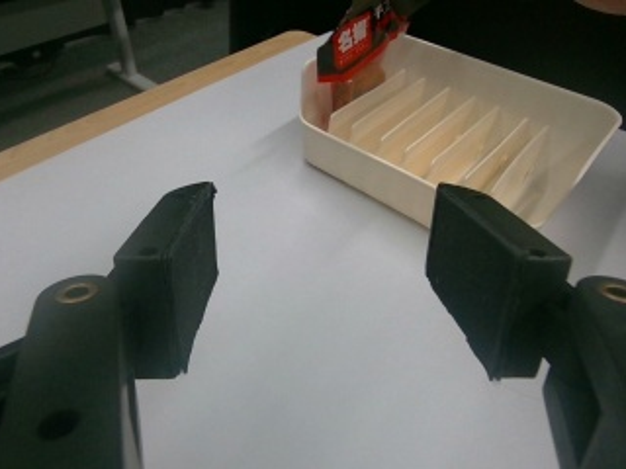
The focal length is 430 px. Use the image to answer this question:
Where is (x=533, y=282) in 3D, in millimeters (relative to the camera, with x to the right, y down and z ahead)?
(40, 9, 78)

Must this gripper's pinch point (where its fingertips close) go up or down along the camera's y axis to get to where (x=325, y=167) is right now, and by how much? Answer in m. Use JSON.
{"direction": "up", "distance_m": 0.058}

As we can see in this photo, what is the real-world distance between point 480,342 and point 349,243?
10.24 inches

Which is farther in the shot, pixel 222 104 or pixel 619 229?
pixel 222 104

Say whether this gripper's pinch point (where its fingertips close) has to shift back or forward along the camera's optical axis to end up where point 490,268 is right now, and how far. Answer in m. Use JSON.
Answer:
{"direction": "back", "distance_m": 0.022}

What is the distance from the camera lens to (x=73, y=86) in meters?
1.787

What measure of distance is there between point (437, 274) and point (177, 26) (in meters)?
2.600

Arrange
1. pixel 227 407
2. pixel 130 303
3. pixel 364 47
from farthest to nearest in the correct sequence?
pixel 364 47
pixel 227 407
pixel 130 303

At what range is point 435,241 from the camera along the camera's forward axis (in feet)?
0.354

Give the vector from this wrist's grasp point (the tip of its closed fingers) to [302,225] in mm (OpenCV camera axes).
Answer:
(-10, -3, 252)

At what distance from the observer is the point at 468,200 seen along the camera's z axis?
99 millimetres

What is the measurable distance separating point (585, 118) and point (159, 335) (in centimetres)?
39.4

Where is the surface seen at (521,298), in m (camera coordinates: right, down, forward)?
(0.038, 0.012, 0.079)

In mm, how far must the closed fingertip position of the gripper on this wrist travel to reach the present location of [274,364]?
186

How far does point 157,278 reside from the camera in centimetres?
7.5

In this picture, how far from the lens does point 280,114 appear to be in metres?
0.484

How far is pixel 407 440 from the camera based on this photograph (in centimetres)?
24.4

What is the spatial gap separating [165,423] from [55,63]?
221.2cm

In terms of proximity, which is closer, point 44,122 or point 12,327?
point 12,327

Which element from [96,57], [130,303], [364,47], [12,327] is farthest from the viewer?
[96,57]

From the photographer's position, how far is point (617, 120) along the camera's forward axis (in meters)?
0.335

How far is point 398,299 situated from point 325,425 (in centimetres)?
10.7

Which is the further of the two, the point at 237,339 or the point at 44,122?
the point at 44,122

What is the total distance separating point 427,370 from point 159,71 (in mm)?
2000

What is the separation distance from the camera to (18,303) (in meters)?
0.285

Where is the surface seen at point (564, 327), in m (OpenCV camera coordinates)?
(0.044, 0.016, 0.075)

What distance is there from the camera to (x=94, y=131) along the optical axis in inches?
18.22
